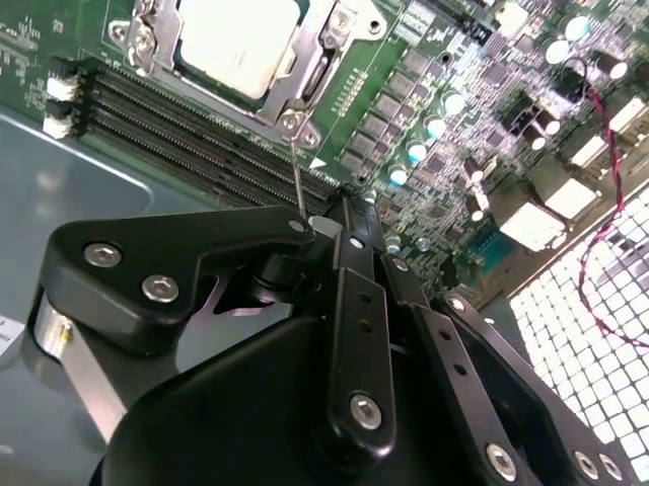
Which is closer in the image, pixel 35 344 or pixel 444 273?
pixel 35 344

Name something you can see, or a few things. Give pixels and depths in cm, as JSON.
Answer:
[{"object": "cpu", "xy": [238, 42], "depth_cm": 16.4}, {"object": "thin socket lever rod", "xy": [296, 172], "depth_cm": 20.5}]

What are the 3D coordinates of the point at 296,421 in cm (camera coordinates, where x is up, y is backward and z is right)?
(-3.0, -6.6, -0.4)

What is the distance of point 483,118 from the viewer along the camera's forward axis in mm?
181

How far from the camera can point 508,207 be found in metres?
0.183

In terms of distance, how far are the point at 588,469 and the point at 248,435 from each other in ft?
0.226

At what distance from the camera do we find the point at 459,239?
0.220 meters

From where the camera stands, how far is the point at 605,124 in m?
0.154

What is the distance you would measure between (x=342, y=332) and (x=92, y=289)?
0.149 feet

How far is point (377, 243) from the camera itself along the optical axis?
137 millimetres

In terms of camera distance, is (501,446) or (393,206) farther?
(393,206)

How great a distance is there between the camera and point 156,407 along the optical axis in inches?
2.27

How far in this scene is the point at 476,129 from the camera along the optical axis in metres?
0.184

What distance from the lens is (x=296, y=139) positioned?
194 millimetres

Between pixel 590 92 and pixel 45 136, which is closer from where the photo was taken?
pixel 590 92

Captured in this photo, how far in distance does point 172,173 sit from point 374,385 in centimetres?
17.8

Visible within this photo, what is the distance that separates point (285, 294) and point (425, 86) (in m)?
0.116

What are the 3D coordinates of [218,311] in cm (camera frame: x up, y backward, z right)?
(-1.9, -10.5, -2.7)
